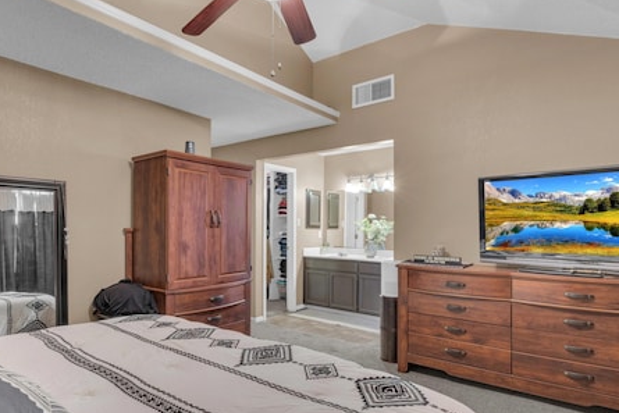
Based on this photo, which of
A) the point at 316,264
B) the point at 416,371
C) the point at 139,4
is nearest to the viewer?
the point at 139,4

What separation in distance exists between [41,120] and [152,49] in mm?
1035

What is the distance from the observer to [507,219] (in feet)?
10.7

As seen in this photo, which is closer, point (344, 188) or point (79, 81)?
point (79, 81)

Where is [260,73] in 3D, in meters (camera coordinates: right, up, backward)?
(-0.49, 1.27, -3.89)

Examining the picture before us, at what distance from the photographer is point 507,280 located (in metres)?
3.01

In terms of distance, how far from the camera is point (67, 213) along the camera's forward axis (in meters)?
2.93

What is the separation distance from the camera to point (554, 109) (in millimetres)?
3405

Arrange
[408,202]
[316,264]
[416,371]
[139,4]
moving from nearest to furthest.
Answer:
[139,4]
[416,371]
[408,202]
[316,264]

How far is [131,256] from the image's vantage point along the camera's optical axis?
3.34 metres

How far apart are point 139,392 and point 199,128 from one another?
131 inches

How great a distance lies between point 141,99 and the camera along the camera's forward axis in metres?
3.56

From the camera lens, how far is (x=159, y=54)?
2.73 m

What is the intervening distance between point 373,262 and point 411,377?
2.30 meters

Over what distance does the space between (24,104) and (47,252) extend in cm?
108

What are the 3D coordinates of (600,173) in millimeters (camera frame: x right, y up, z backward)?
(1947, 210, -2897)

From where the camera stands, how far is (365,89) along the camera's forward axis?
4.39 meters

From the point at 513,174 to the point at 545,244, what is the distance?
1.98 feet

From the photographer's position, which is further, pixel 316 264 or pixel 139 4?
pixel 316 264

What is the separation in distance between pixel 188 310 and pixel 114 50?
1985mm

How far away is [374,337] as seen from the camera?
452cm

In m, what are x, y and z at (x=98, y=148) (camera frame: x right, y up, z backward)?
(-1.76, 0.48, -3.18)

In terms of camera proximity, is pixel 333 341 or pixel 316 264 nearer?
pixel 333 341
